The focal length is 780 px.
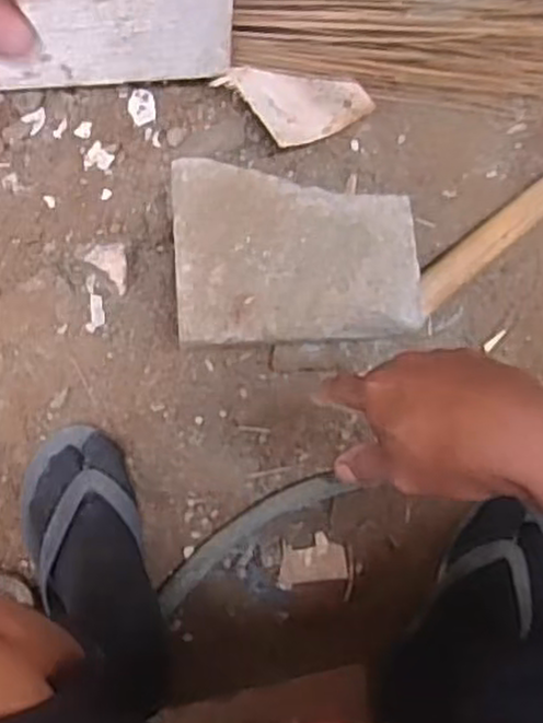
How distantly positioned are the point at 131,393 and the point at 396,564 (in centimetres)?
30.4

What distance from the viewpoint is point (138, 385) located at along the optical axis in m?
0.76

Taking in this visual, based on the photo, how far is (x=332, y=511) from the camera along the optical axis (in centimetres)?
80.8

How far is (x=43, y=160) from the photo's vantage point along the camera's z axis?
75.9cm

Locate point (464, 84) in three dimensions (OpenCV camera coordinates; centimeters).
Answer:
(19.5, -28.8, 81.2)

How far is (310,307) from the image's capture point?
2.220 feet

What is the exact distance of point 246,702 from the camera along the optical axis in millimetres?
777

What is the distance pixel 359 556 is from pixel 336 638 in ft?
0.26

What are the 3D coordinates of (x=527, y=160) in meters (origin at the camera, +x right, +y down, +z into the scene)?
(0.253, -0.207, 0.815)

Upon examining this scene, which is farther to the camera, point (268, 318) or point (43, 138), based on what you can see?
point (43, 138)

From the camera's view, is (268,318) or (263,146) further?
(263,146)

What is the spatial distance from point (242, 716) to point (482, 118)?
2.067ft

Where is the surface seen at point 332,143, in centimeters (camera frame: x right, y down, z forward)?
(6.0, -22.5, 79.3)

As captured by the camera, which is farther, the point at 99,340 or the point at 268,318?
the point at 99,340

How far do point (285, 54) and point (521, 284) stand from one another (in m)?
0.33

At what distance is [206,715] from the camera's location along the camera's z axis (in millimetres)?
770

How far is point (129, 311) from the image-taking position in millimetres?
752

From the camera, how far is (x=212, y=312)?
0.67 meters

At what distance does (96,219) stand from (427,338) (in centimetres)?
35.1

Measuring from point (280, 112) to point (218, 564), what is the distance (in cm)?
44.8

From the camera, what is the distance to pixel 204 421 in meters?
0.78
